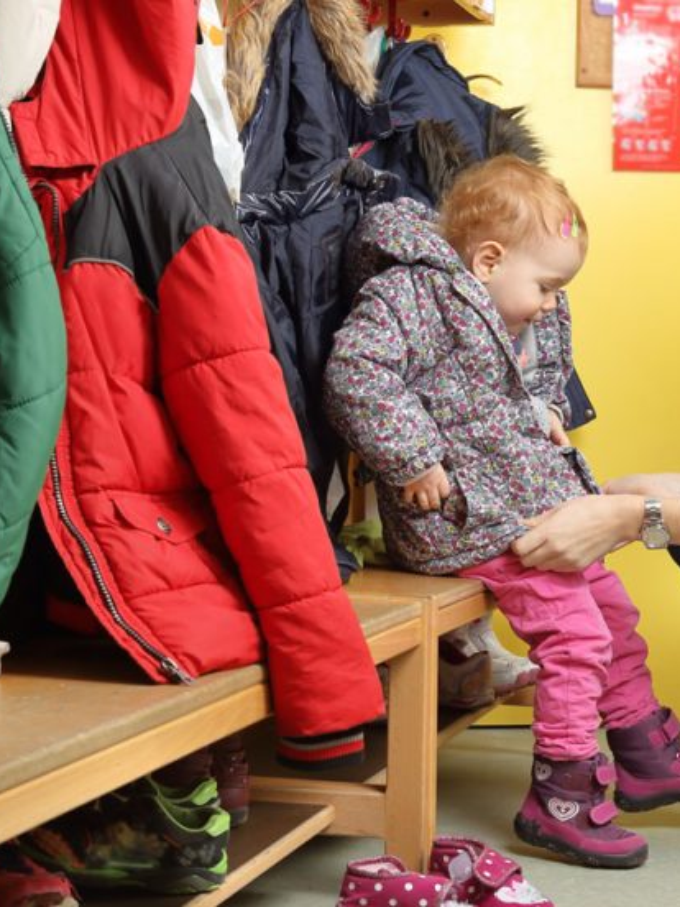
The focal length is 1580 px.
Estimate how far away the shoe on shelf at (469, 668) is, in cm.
256.8
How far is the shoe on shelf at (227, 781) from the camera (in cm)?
185.6
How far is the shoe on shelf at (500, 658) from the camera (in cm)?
271.3
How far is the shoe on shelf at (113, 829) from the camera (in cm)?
157.9
